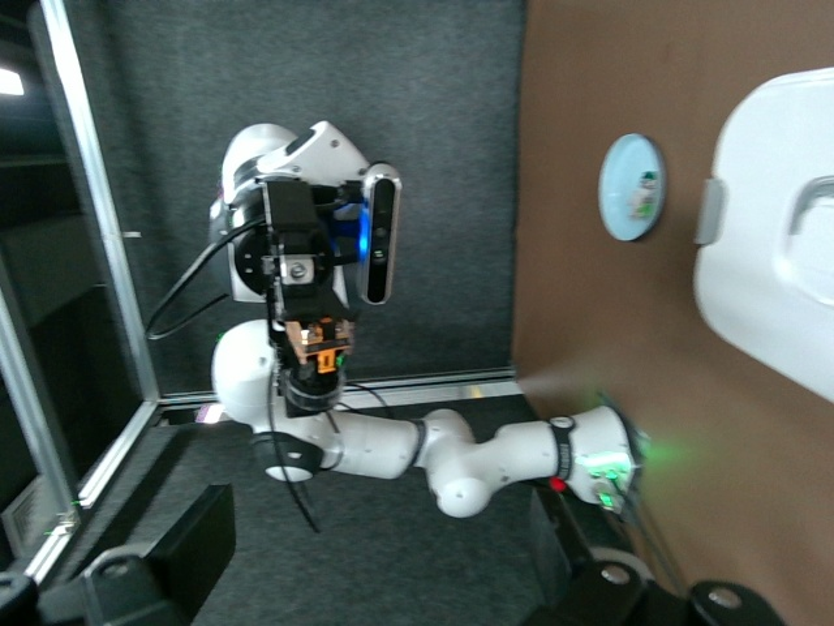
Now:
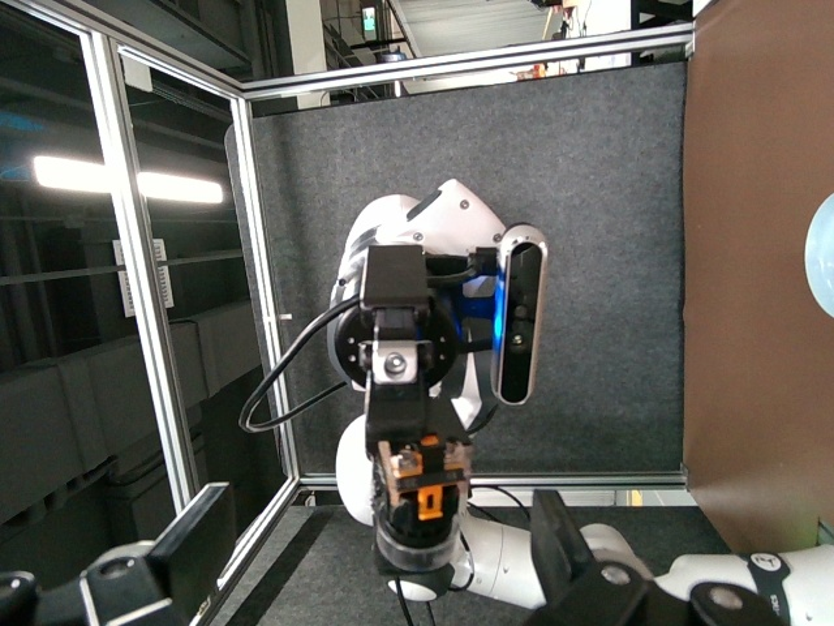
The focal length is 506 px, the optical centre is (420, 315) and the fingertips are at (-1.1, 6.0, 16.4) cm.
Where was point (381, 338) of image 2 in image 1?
[285, 253]
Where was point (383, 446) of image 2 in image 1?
[293, 326]
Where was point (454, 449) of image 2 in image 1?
[341, 325]
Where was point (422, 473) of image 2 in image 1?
[322, 341]
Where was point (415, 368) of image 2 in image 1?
[312, 273]
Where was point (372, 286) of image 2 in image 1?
[275, 214]
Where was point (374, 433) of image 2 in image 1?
[289, 316]
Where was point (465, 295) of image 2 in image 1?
[336, 218]
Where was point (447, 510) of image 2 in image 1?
[338, 367]
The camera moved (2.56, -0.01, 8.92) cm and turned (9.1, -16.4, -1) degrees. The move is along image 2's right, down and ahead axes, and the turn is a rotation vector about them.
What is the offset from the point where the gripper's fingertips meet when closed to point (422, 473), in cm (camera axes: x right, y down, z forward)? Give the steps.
In image 1: (322, 341)
Lens distortion: small
Without the rotation = (322, 341) rotated by (-9.1, 16.4, 1) degrees = (467, 422)
Disparity in y = 422 - 473 = -51 px
Pixels from centre = 422 - 315 = 107 px
Depth = (focal length * move down - pixels from centre * move ahead) / disparity = (506 * (-0.01) - 107 * 8.92) / (-51) = (-5.06 - 954.44) / (-51) = -959.5 / (-51) = 18.8 cm
Right of the camera = (x - centre x) * depth / focal length = (422 - 420) * 18.8 / 506 = 0.1 cm
Down from the camera = (y - centre y) * depth / focal length = (473 - 315) * 18.8 / 506 = 5.9 cm
Offset = (right, down, depth) - fingertips = (0.1, 5.9, 18.8) - (-1.1, 6.0, 16.4) = (1.2, -0.1, 2.4) cm
Between the fingers? no
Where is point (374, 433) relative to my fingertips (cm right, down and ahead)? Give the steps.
In image 1: (289, 316)
Lens distortion: small
Without the rotation = (289, 316) rotated by (-9.1, 16.4, 1) degrees = (436, 395)
Disparity in x = 436 - 374 = 62 px
Pixels from centre = 436 - 420 = 16 px
Depth = (focal length * move right - pixels from centre * move ahead) / disparity = (506 * 2.56 - 16 * 8.92) / 62 = (1295.36 - 142.72) / 62 = 1152.64 / 62 = 18.6 cm
Right of the camera = (x - centre x) * depth / focal length = (374 - 420) * 18.6 / 506 = -1.7 cm
Down from the camera = (y - centre y) * depth / focal length = (433 - 315) * 18.6 / 506 = 4.3 cm
Offset = (right, down, depth) - fingertips = (-1.7, 4.3, 18.6) - (-1.1, 6.0, 16.4) = (-0.6, -1.7, 2.2) cm
Between the fingers? no
